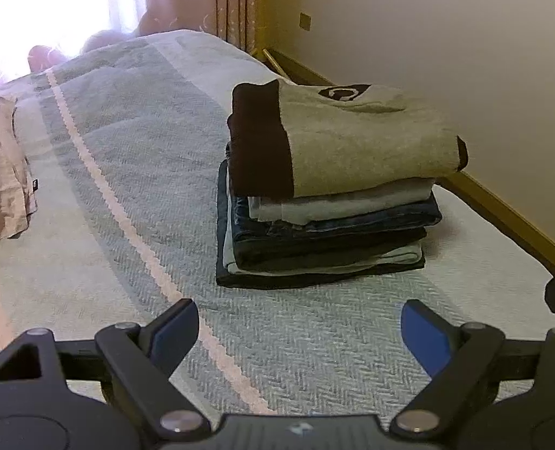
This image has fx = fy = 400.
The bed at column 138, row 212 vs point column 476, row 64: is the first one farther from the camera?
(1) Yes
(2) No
2
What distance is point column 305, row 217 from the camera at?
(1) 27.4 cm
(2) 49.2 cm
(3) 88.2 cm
2
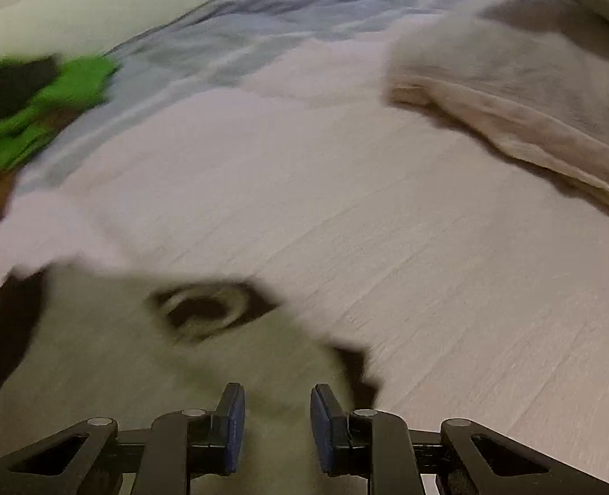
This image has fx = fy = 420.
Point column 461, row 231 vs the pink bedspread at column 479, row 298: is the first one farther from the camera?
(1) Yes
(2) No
1
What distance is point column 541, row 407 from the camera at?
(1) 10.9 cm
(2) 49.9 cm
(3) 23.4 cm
3
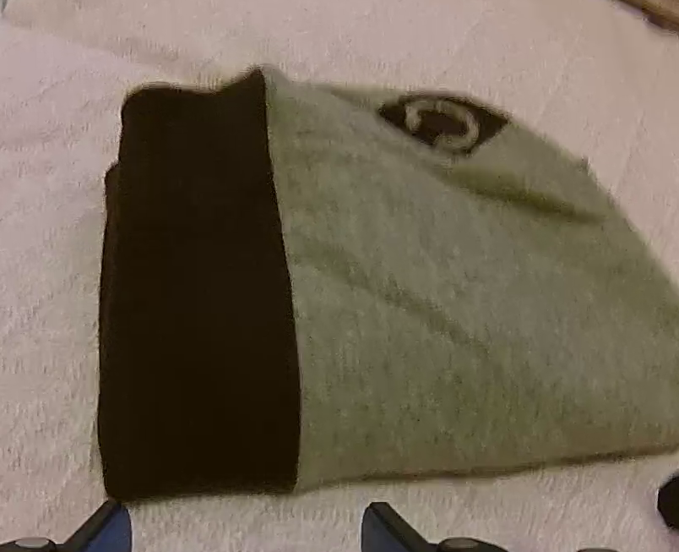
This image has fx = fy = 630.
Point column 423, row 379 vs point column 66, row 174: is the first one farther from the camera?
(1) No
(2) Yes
1
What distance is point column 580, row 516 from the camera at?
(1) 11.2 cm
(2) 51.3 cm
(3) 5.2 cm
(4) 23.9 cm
4
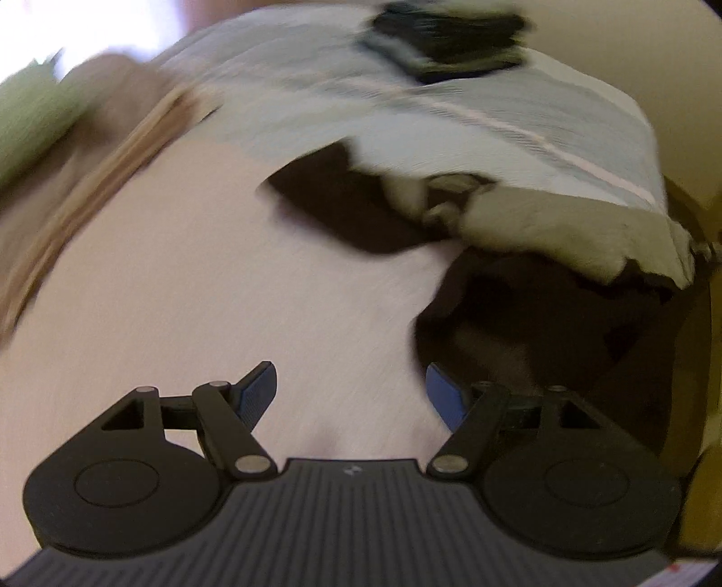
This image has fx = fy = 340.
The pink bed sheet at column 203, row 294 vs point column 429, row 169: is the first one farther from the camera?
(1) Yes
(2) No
2
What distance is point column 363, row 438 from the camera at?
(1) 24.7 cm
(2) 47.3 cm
1
